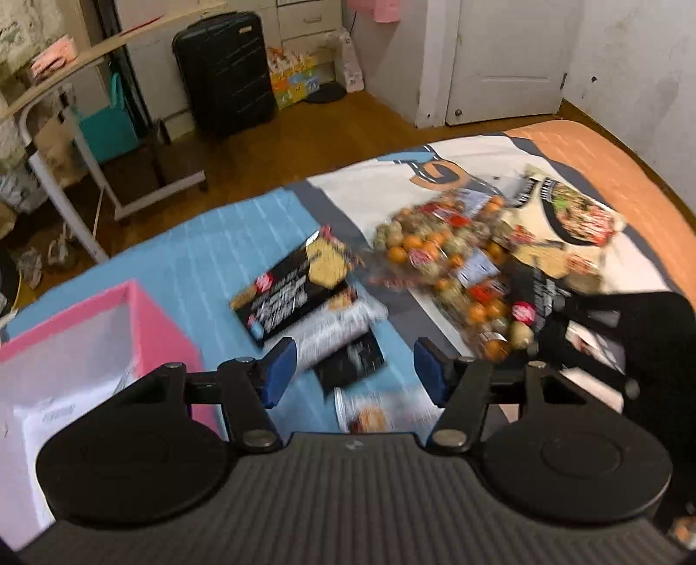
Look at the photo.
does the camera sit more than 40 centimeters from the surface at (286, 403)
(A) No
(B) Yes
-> A
